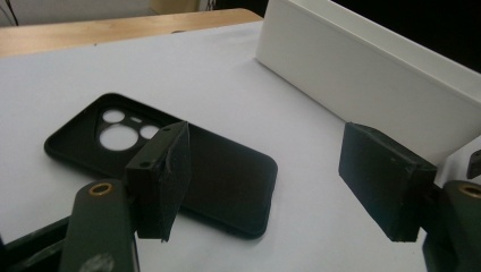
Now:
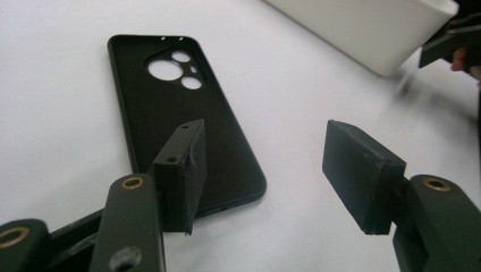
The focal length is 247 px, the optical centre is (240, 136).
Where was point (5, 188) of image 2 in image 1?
out of view
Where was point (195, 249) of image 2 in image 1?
out of view
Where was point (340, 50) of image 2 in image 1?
hidden
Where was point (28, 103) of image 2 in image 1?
out of view
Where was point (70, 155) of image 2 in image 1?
out of view
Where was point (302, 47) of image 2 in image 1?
[320, 135]
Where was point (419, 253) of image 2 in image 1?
on the gripper
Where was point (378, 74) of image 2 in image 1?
hidden
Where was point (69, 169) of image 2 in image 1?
out of view
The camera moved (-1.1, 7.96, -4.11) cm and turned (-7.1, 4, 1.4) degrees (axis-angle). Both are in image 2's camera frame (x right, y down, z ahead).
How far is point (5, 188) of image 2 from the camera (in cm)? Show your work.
In image 1: out of view, so can't triangulate
Depth by eye ≈ 12.5 cm
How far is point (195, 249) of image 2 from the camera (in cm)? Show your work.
In image 1: out of view, so can't triangulate
Depth by eye ≈ 13.4 cm
